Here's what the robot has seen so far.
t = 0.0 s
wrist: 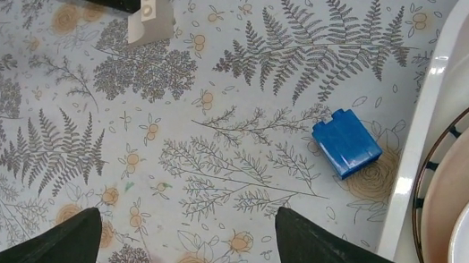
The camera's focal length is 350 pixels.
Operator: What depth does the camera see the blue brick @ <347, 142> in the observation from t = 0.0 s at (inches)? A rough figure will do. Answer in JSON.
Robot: {"result_in": 10}
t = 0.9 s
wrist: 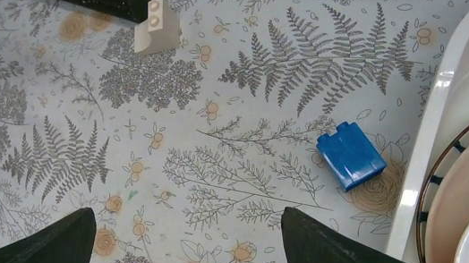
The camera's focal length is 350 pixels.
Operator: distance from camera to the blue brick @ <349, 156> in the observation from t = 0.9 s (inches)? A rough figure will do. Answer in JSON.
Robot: {"result_in": 10}
